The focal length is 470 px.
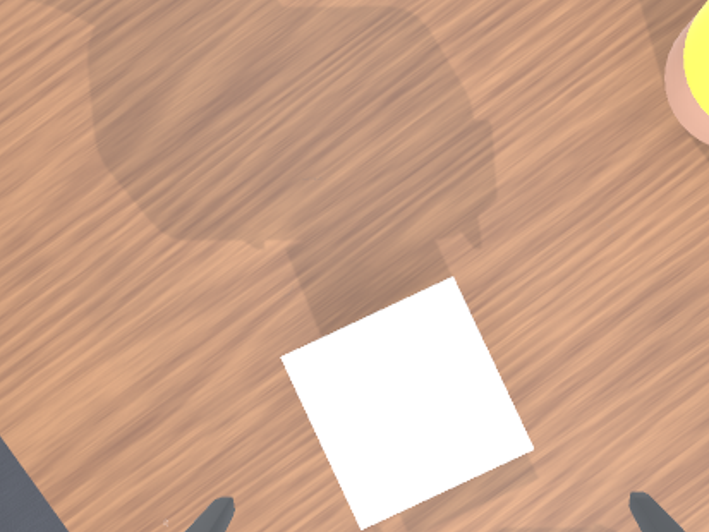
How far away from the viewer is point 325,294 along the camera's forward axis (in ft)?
0.65

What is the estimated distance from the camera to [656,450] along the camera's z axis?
16.6cm

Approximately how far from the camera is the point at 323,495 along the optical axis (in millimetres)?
188

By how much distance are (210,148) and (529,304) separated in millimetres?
147

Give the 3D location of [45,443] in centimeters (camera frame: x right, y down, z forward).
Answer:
(-12.5, 7.5, 21.1)

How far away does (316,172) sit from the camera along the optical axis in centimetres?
20.4

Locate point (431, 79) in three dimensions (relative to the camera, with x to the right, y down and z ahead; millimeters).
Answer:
(34, -76, 200)

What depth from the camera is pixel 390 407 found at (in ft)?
0.44

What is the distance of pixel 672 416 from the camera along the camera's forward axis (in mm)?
167

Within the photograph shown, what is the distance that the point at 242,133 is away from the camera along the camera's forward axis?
0.21 m

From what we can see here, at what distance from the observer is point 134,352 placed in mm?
209
